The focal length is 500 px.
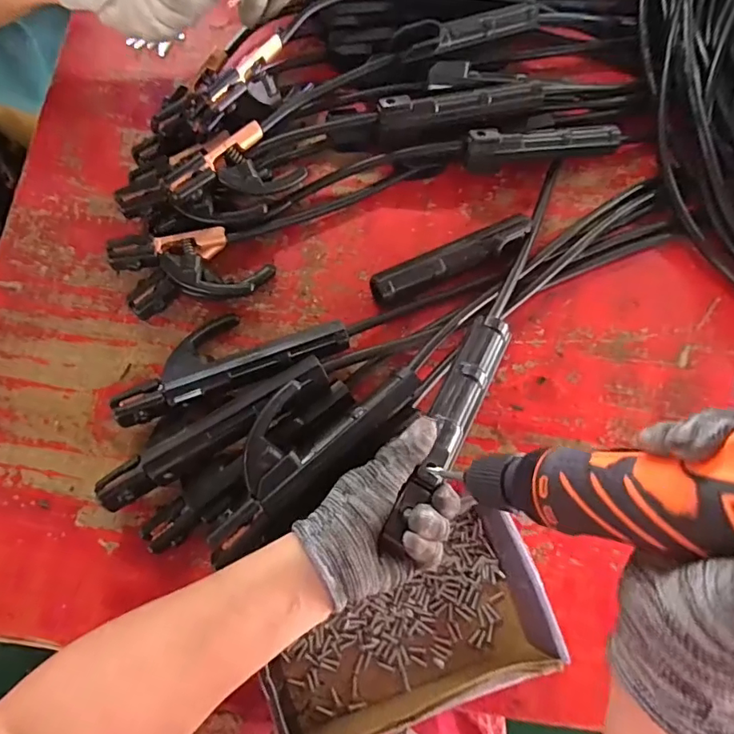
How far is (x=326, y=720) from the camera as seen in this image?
0.38 meters

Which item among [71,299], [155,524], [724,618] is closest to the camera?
[724,618]

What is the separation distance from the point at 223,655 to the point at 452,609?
191mm

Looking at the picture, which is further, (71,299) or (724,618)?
(71,299)

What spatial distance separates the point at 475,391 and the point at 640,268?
241 mm

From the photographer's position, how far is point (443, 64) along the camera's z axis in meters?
0.46

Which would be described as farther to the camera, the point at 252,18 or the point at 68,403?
the point at 252,18

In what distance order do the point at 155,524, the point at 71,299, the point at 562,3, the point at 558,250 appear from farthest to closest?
the point at 562,3, the point at 558,250, the point at 71,299, the point at 155,524

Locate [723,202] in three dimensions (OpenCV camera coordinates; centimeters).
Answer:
(32.4, -15.4, 50.7)

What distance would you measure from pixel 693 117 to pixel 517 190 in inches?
6.40

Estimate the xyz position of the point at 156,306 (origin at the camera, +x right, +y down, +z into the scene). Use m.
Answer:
(-0.188, -0.053, 0.414)

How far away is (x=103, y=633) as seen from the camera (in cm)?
29.0

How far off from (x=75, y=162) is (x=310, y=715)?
1.727 ft

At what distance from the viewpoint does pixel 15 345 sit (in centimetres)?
40.5

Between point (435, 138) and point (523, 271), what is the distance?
5.86 inches

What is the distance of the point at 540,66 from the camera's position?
0.55 m

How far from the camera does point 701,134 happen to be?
1.625 ft

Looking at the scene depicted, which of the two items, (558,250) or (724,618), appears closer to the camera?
(724,618)

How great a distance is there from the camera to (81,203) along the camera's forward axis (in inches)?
17.18

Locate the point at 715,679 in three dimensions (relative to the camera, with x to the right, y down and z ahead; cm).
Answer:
(11.3, 10.3, 18.7)

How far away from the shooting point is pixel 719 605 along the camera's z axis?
0.18 metres

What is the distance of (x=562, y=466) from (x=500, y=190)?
344 mm

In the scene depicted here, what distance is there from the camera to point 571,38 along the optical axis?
21.96 inches
